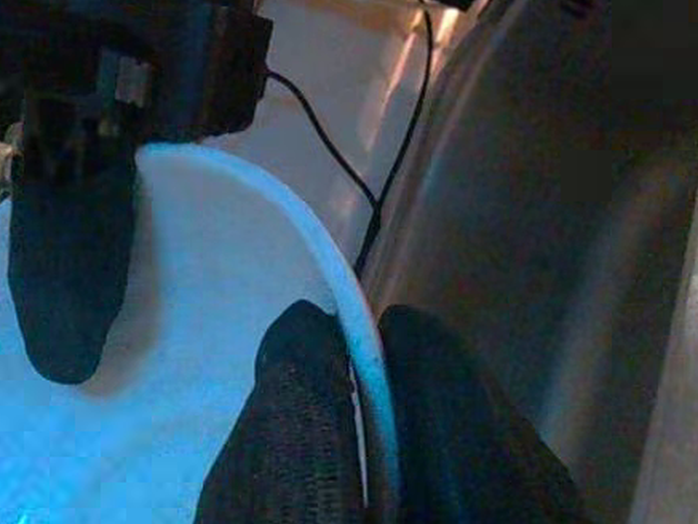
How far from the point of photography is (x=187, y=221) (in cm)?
14.0

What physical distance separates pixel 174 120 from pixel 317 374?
0.282 feet

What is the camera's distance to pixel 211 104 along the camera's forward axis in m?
0.143

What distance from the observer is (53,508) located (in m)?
0.166

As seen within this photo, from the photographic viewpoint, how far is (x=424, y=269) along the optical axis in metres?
0.518

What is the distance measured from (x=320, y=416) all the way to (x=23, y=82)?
99 millimetres

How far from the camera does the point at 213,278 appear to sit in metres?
0.143

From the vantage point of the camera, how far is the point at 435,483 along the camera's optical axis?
0.065 m

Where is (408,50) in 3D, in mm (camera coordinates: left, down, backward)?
(-59, -213, -661)

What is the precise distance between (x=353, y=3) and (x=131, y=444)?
578mm

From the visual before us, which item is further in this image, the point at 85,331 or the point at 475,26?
the point at 475,26

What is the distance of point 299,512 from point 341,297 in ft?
0.104

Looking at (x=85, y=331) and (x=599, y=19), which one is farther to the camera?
(x=599, y=19)

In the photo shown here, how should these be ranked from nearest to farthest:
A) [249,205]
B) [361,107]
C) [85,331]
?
[249,205] < [85,331] < [361,107]

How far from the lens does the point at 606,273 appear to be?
19.76 inches

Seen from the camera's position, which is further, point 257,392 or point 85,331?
point 85,331

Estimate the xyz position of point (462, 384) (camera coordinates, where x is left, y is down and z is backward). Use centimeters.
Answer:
(-1.3, 1.4, -7.3)

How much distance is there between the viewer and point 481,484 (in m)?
0.063

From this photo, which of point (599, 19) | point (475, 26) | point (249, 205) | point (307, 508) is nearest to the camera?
point (307, 508)

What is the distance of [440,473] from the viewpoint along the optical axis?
0.214 feet

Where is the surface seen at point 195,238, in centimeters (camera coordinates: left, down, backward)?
(3.4, -0.5, -14.1)

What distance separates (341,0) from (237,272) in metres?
0.573

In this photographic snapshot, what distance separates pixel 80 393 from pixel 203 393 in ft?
0.133
